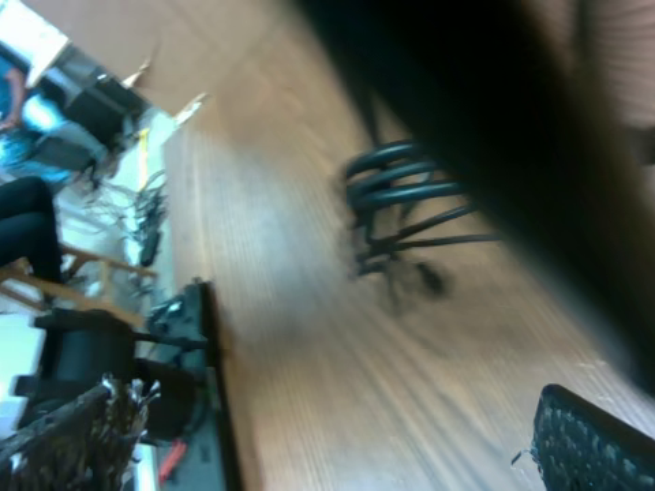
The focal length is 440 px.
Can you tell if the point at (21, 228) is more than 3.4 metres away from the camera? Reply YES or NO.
NO
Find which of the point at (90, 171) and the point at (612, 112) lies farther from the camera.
The point at (90, 171)
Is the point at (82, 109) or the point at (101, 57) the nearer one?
The point at (101, 57)
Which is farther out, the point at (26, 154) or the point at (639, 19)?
The point at (26, 154)
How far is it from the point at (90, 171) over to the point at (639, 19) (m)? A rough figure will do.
Approx. 3.7 metres
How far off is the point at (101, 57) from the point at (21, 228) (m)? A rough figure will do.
Approx. 1.2 metres
